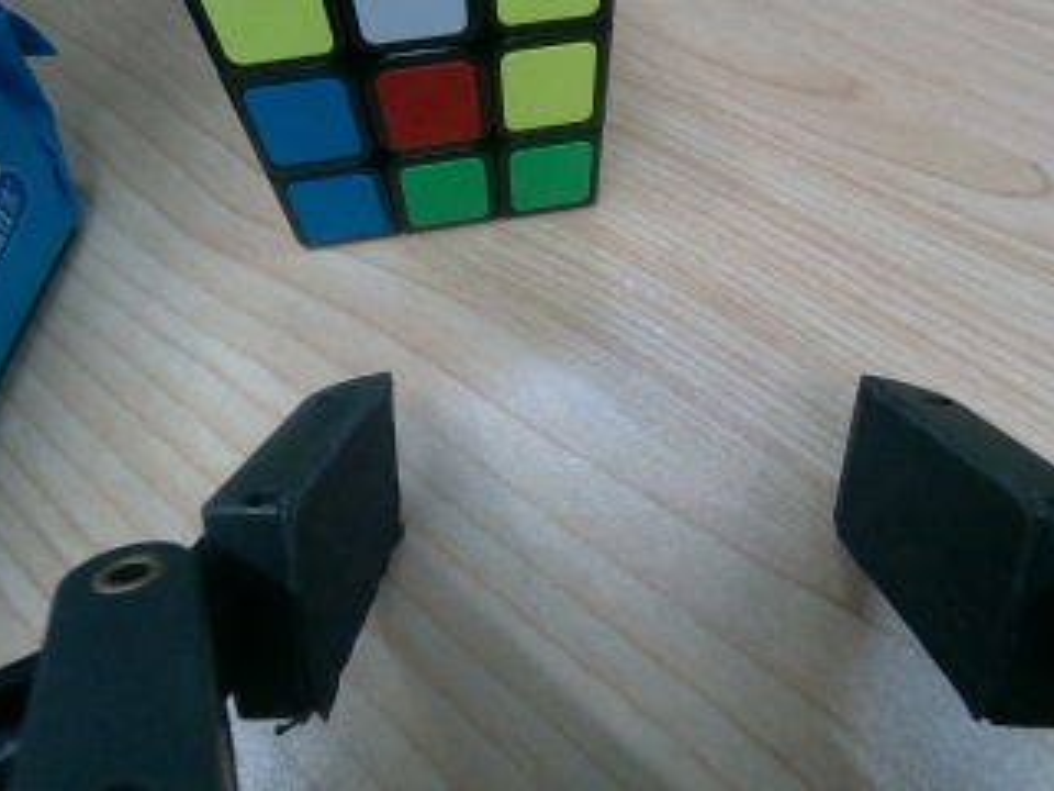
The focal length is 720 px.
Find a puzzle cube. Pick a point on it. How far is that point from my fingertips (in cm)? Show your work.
Where the fingertips would meet: at (605, 436), depth ≈ 11.2 cm
Puzzle cube: at (419, 103), depth ≈ 10.9 cm
Ahead = object depth - fingertip depth = 10.9 - 11.2 = -0.3 cm
Right of the fingertips ≈ -2.9 cm
Down from the fingertips ≈ -5.1 cm
Distance = sqrt(ahead^2 + right^2 + down^2) = sqrt((-0.3)^2 + (-2.9)^2 + (-5.1)^2) = 5.9 cm
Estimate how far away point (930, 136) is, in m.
0.14
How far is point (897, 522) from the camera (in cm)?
7.9
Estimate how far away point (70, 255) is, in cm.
13.1
